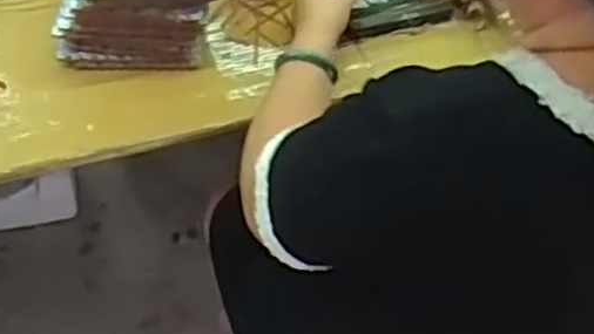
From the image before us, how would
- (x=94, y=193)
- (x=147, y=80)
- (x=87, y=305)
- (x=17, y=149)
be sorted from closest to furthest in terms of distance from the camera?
1. (x=17, y=149)
2. (x=147, y=80)
3. (x=87, y=305)
4. (x=94, y=193)

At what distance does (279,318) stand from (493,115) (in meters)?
0.38

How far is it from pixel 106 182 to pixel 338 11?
1.05m

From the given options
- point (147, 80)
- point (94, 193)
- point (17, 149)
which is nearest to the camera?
point (17, 149)

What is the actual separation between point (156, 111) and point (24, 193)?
2.801 ft

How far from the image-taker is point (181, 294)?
64.39 inches

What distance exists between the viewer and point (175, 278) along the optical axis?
164.7cm

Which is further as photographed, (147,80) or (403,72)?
(147,80)

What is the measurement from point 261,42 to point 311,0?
0.09 metres

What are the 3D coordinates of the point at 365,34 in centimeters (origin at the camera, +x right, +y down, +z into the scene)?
(8.8, -17.1, 104.1)

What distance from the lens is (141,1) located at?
2.905 feet

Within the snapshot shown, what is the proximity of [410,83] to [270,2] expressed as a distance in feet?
1.47

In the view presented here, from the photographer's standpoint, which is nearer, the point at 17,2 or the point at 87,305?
the point at 17,2

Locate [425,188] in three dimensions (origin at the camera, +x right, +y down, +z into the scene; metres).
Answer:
(0.105, 0.017, 0.672)

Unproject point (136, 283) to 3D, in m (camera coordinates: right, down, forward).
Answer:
(-0.332, 0.241, 1.658)

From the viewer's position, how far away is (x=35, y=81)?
0.94 m

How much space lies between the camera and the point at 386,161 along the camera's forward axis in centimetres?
68.0

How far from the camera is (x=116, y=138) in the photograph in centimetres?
88.9

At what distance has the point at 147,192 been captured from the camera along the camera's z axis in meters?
1.83

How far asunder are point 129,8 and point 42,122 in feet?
0.54

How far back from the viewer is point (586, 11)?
1.825ft

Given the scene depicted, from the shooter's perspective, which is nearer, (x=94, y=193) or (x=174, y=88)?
(x=174, y=88)

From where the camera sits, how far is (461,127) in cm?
64.4
